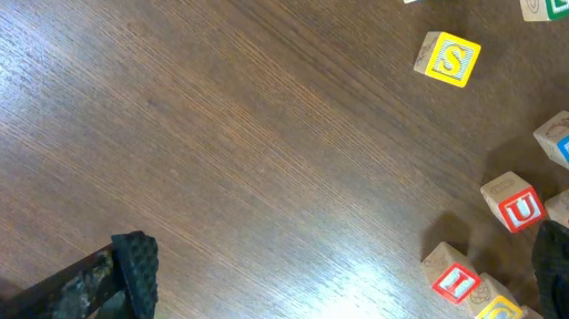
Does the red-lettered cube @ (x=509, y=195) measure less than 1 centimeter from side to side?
No

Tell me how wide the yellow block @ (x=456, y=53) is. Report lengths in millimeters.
roughly 30 millimeters

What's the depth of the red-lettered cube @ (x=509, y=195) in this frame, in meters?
That's 0.271 meters.

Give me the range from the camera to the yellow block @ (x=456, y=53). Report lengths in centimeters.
Maybe 24.0 centimeters.

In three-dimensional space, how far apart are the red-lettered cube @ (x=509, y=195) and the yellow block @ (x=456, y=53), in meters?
I'd say 0.117 meters.

